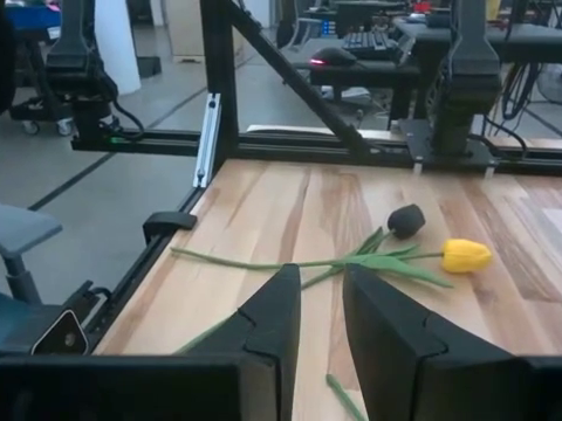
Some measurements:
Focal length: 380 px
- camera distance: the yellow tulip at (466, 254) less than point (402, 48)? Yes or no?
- yes
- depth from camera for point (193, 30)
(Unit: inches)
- Maybe 203 in.
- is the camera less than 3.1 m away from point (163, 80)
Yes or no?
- no
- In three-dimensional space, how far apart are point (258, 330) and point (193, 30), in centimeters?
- 577 cm
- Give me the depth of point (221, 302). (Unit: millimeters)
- Close to 349 mm.
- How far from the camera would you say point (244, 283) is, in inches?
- Roughly 15 in.
